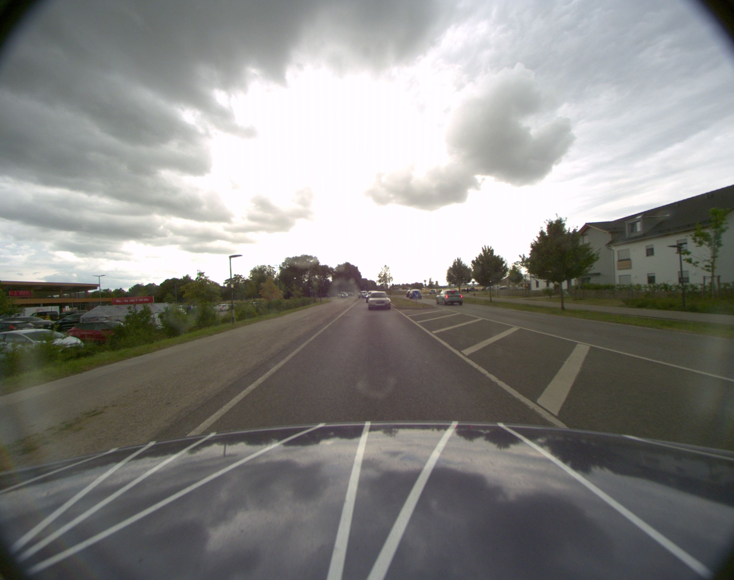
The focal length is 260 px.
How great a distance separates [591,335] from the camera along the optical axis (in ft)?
27.6

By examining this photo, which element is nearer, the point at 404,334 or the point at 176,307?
the point at 404,334

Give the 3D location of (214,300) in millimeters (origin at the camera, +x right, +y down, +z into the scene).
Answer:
(-12340, 649, 20645)

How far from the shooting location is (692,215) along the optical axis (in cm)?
2385

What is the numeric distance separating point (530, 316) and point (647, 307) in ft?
40.0

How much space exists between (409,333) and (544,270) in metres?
15.8

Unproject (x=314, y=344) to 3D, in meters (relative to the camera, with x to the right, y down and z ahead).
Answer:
(-1.68, 1.61, 8.08)

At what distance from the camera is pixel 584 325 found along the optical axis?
410 inches

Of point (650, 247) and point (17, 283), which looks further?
point (17, 283)

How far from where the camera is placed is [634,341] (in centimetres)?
753

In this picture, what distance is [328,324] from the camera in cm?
1290

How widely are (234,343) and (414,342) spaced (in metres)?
6.92

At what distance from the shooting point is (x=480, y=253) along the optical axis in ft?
104

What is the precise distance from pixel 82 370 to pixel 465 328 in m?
12.2

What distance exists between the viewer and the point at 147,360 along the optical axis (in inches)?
312

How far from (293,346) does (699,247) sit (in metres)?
28.5

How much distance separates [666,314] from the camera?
15.6m

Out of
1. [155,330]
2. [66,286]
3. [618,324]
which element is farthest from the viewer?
[66,286]

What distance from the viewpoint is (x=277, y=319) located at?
1877 centimetres

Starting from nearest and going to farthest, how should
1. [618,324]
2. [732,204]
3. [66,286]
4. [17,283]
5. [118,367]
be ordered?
[118,367] → [618,324] → [732,204] → [17,283] → [66,286]

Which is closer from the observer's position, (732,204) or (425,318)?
(425,318)

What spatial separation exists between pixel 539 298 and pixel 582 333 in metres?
29.3

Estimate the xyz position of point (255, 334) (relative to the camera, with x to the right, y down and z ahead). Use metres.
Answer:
(-5.20, 1.90, 11.82)
